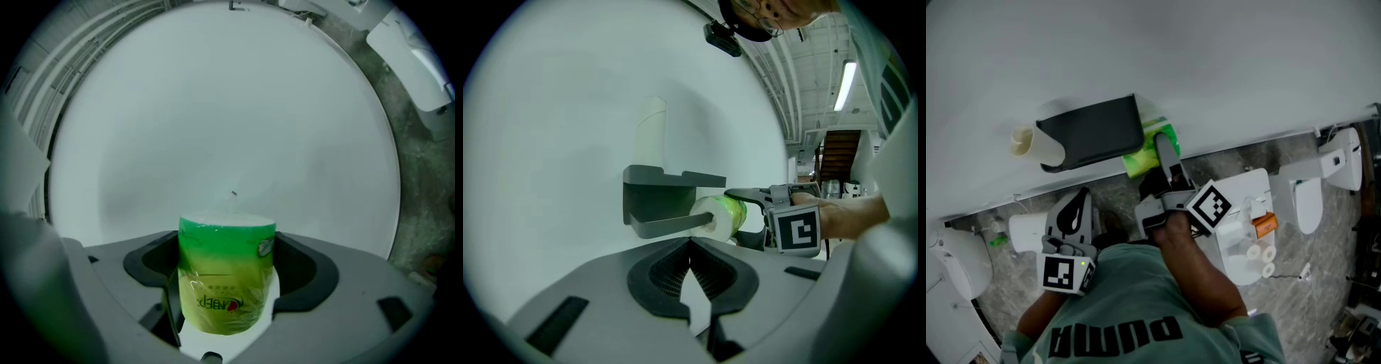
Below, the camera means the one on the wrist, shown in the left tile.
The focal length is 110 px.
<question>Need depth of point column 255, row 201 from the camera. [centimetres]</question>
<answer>It's about 16.1 cm away.</answer>
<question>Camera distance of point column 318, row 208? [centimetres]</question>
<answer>That's 15.5 cm.</answer>
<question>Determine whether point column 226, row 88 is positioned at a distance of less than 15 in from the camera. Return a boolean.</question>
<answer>True</answer>
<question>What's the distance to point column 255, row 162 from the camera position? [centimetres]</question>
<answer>It's roughly 16.5 cm from the lens.</answer>
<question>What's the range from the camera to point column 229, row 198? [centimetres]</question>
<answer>It's roughly 16.3 cm from the lens.</answer>
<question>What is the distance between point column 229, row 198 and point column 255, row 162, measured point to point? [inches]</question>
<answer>Just about 2.7 in.</answer>
